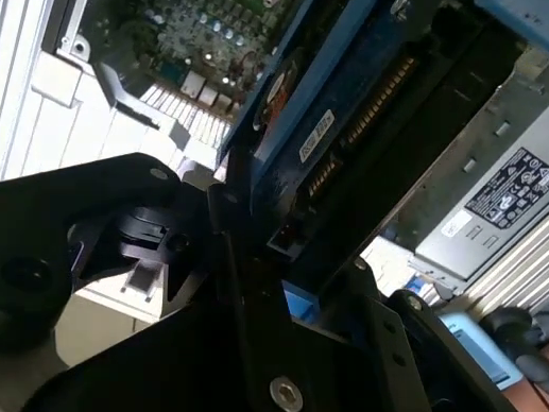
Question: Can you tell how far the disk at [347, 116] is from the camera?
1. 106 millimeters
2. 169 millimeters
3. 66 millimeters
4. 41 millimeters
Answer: 1

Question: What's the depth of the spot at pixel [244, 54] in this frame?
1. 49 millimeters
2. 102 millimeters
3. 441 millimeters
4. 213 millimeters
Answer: 3

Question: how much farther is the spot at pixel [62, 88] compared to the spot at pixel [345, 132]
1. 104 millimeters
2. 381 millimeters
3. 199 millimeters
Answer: 3

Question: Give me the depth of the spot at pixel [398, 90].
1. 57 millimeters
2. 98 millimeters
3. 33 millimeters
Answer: 2

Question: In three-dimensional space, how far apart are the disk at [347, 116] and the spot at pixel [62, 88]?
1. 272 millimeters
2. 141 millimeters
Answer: 1

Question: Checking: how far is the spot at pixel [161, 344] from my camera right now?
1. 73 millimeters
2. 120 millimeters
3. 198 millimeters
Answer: 1

